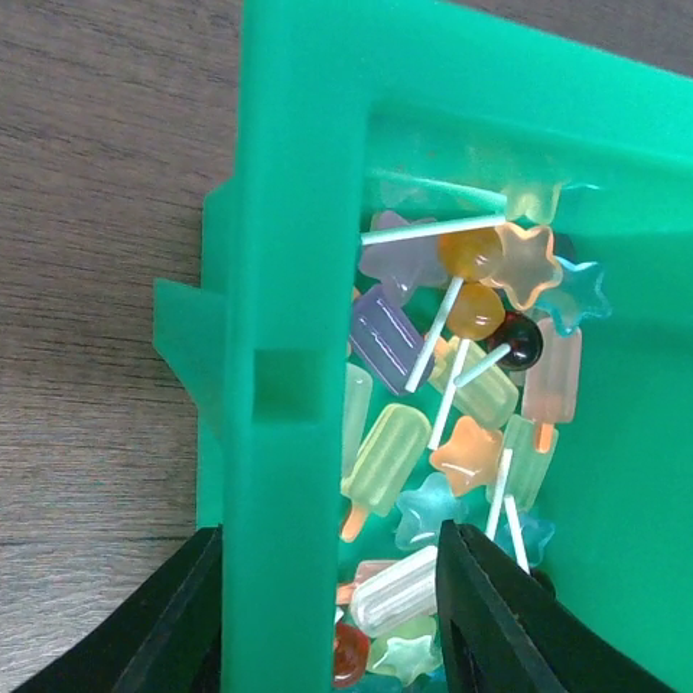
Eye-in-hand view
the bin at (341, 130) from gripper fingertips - 69 millimetres
